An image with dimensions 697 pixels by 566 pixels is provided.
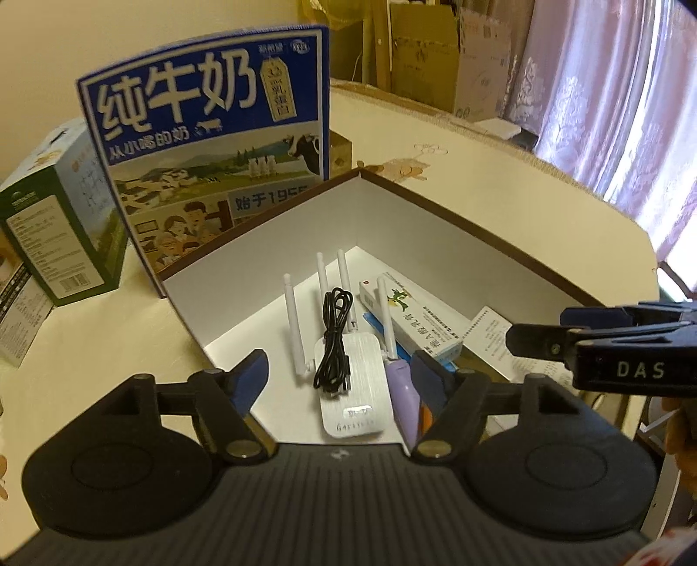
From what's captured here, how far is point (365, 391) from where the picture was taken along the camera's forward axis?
0.817ft

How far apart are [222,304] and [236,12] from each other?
1077 mm

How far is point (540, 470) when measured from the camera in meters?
0.05

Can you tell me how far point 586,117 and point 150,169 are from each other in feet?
5.34

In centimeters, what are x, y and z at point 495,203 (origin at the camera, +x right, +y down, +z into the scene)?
(28.2, -13.1, 52.7)

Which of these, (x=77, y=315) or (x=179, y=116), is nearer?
(x=179, y=116)

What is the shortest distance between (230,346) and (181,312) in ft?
0.24

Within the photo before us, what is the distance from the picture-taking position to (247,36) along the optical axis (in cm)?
20.5

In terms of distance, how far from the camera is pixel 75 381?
277 millimetres

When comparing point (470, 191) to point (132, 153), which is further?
point (470, 191)

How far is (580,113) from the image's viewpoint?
3.398 ft

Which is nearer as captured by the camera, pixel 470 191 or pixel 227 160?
pixel 227 160

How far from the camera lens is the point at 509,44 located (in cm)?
85.8

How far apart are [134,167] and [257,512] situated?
0.997 ft

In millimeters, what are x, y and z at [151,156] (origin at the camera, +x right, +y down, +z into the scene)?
(-170, -109, 247)

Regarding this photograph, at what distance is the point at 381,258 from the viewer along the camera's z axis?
40.7 centimetres

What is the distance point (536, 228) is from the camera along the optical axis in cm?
48.0

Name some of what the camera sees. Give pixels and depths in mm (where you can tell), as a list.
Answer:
- brown-rimmed white box [479, 231]: 278 mm
- coiled black cable [333, 340]
- paper leaflet [492, 335]: 287 mm
- tall blue milk carton box [209, 144]: 261 mm
